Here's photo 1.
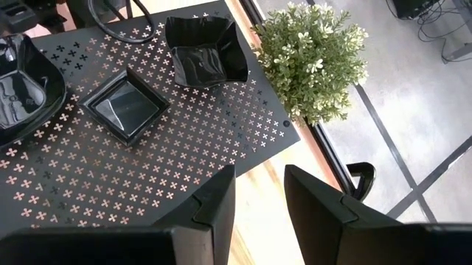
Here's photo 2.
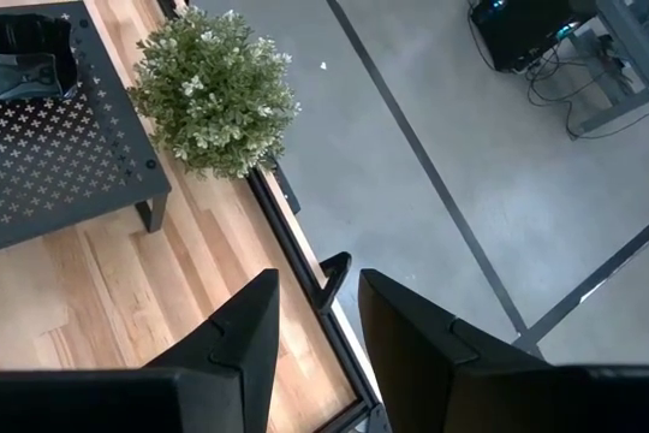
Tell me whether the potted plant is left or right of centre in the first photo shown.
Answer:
right
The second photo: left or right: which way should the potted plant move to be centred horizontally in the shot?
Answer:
right
